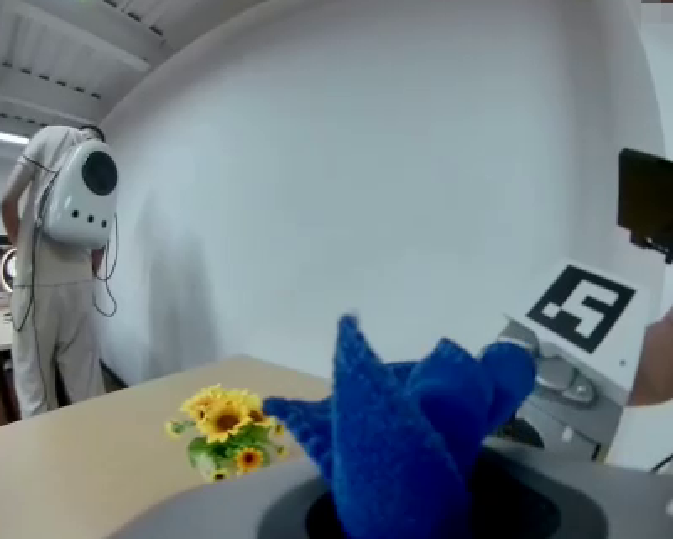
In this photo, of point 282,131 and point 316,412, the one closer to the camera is point 316,412.
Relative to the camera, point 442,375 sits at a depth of 7cm.
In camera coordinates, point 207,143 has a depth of 128cm.
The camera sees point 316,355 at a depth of 90cm.
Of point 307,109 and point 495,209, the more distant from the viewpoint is point 307,109.
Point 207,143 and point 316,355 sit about 118cm from each other.
